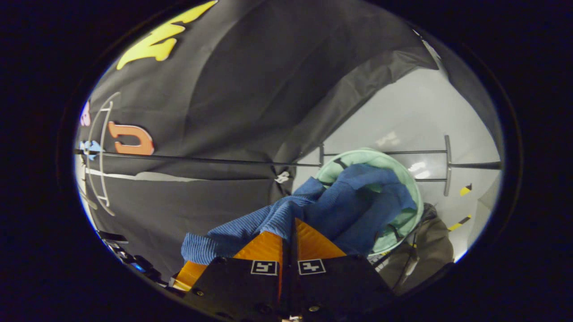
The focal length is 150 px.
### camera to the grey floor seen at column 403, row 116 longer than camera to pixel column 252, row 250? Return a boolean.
True

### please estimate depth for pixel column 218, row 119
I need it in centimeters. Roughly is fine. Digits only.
51

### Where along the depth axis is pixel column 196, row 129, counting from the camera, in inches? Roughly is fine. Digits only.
20

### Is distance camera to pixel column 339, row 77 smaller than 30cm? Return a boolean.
False

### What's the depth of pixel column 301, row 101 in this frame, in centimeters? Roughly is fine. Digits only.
56

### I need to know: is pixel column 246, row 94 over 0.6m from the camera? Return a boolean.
False

